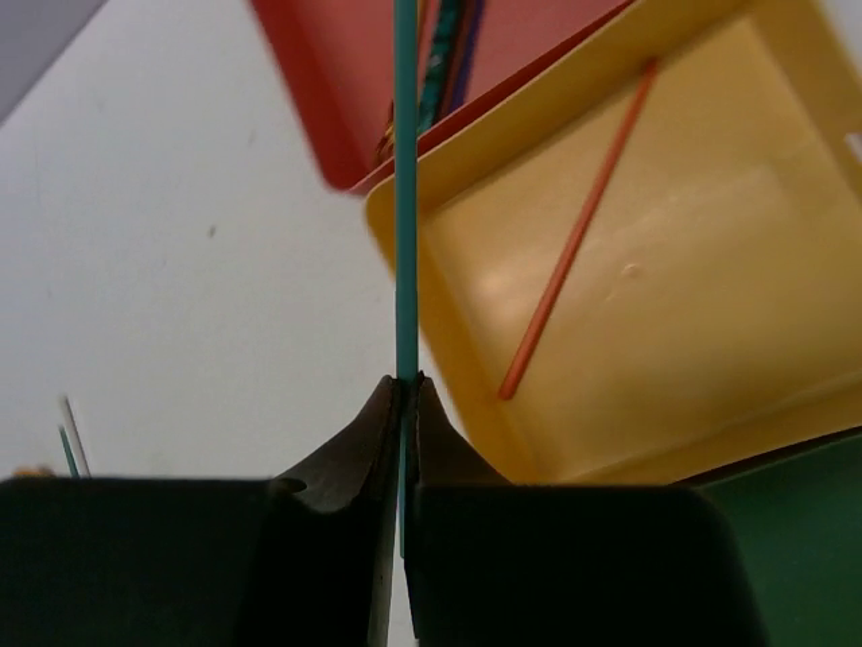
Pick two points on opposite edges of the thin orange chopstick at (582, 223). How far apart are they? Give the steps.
Actual size ≈ 18.9 cm
Edges: (504, 400), (655, 61)
Size in the image = sqrt((655 - 504)^2 + (400 - 61)^2) = 371 px
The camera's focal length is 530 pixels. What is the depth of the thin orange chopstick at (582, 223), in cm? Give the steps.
Depth = focal length * actual size / size in the image = 530 * 18.9 / 371 = 27.0 cm
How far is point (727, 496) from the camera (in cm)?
25.6
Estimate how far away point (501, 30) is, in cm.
28.9
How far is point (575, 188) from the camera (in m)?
0.278
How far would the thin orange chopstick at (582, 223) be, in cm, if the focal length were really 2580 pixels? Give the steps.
Depth = focal length * actual size / size in the image = 2580 * 18.9 / 371 = 131.4 cm
